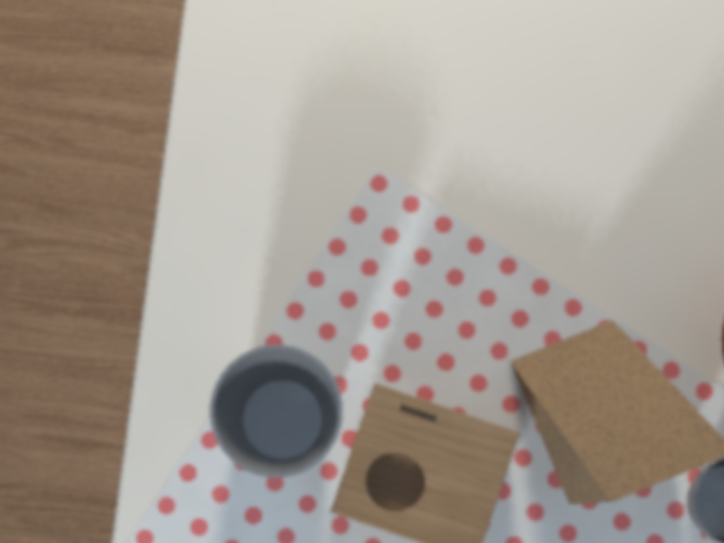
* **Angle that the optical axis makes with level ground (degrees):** 80
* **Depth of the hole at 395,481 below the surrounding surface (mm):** 15
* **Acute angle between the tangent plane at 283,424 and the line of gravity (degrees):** 90
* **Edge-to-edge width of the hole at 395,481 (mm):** 42
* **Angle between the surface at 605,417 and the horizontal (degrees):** 56
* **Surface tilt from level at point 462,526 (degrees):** 0
